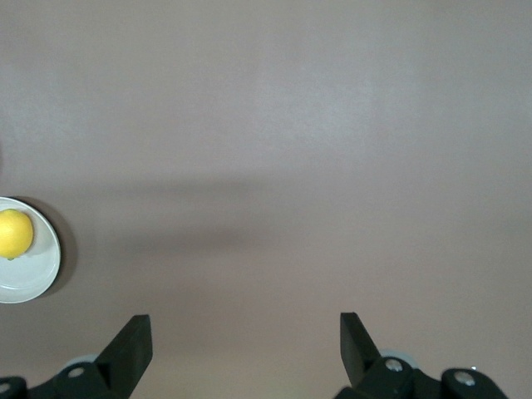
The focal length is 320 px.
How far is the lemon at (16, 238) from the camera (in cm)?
55.7
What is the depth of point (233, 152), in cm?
56.5
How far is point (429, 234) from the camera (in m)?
0.59
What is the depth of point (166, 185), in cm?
57.6
